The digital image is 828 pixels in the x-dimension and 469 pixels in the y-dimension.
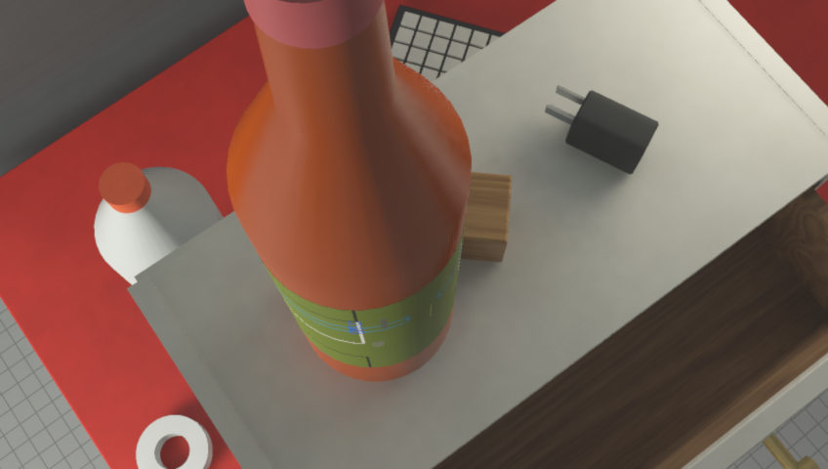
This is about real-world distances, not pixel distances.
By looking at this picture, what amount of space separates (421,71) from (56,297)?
1.401 ft

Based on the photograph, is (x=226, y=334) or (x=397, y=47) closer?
(x=226, y=334)

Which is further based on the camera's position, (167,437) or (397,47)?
(397,47)

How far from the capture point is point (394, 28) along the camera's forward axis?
976 mm

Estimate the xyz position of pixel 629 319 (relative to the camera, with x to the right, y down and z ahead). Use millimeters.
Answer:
(107, 42, 461)

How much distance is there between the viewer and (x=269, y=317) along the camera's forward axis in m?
0.463

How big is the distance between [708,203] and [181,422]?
0.549 metres

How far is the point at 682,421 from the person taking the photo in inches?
21.41

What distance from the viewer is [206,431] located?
2.824ft

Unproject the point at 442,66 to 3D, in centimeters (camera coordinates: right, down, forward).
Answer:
(3.0, -17.3, 96.1)

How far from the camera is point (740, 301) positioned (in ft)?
1.856

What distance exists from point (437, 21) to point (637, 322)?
51.1cm

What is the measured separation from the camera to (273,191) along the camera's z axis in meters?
0.257

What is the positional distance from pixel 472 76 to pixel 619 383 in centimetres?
20.2

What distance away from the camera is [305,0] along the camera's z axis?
0.174 metres

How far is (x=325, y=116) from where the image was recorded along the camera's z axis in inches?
8.66

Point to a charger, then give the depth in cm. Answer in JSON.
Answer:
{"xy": [605, 129], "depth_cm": 46.3}

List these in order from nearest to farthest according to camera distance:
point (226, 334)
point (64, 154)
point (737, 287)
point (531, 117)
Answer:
point (226, 334) < point (531, 117) < point (737, 287) < point (64, 154)
